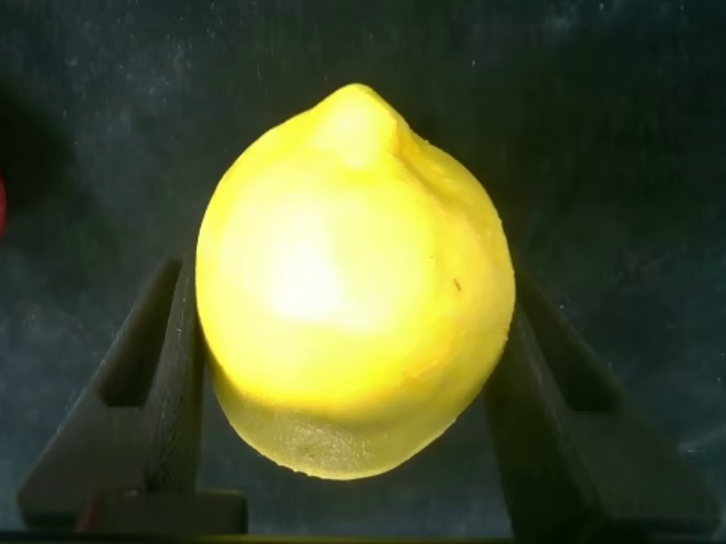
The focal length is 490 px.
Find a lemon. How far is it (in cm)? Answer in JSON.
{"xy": [356, 284], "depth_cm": 7.7}
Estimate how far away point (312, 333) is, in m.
0.078
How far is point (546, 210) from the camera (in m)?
0.117
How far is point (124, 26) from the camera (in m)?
0.099
